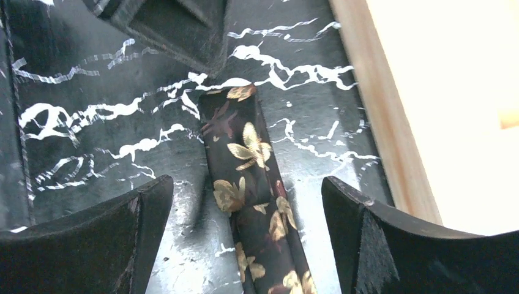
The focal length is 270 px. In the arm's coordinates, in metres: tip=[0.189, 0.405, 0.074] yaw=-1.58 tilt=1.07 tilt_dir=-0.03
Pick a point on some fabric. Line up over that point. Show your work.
Fabric: pixel (242, 165)
Going straight down, the gripper lands at: (245, 182)
Gap right in the image ~ -0.002 m
Gap up in the image ~ 0.011 m
Image right, in the arm's axes = (cos(yaw), sin(yaw)) = (cos(-1.58), sin(-1.58)) = (-0.009, -1.000)
Image up, in the arm's axes = (-sin(yaw), cos(yaw)) = (1.000, -0.009)
Move = gap right * image right + gap up * image up = -0.002 * (-0.009, -1.000) + 0.011 * (1.000, -0.009) = (0.011, 0.002) m
Goal = tip + move = (0.189, 0.405) + (0.011, 0.002) = (0.200, 0.407) m
Length of the move = sqrt(0.011**2 + 0.002**2) = 0.011 m
Lined up before the move (within 0.02 m)? 0.011 < 0.02, so yes
